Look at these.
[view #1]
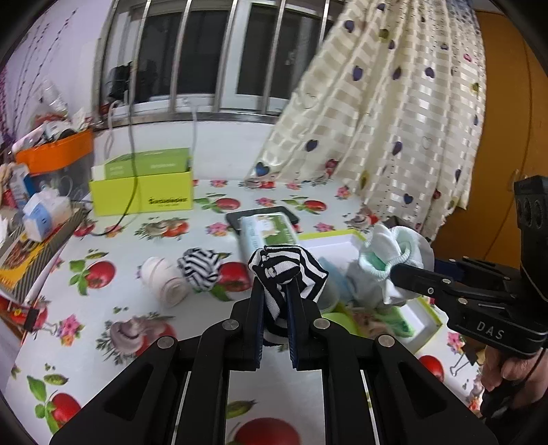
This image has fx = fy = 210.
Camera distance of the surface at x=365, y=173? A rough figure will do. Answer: 69 cm
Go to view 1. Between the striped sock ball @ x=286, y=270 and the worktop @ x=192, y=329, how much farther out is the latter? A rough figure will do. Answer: 13 cm
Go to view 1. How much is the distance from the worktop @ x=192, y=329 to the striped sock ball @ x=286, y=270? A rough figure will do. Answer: 20 cm
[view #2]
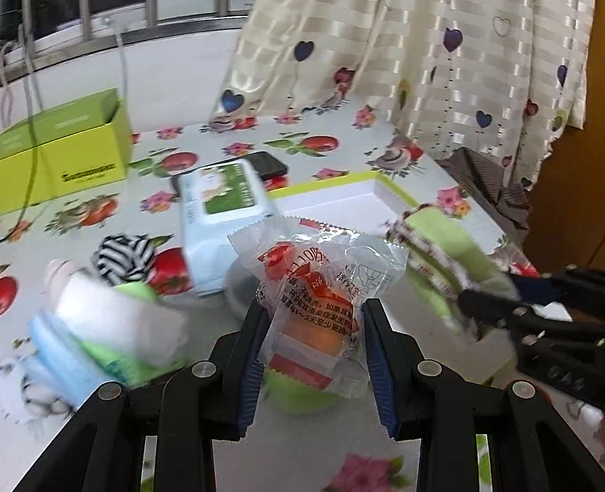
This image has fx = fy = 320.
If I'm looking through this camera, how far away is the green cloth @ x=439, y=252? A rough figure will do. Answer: 21 cm
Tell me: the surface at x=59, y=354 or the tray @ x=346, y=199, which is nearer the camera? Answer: The surface at x=59, y=354
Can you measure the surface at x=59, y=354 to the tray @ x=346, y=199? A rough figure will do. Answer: 35 cm
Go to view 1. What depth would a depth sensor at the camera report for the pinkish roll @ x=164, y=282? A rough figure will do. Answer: 24 cm
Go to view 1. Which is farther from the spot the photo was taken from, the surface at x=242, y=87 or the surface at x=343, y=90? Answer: The surface at x=242, y=87
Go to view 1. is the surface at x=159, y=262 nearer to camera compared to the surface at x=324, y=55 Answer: Yes
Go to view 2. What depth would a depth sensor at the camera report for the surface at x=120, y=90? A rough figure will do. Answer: 50 cm
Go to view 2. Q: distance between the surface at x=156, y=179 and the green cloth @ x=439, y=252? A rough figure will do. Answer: 41 cm
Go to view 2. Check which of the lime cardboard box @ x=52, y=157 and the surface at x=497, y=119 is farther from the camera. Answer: The surface at x=497, y=119
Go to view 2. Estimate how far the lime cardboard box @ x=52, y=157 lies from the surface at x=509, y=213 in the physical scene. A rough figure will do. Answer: 87 cm
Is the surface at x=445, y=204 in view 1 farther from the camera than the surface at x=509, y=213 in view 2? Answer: Yes
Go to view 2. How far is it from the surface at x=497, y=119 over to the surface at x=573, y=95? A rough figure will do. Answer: 28 cm
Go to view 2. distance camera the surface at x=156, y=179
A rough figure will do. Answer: 44 cm
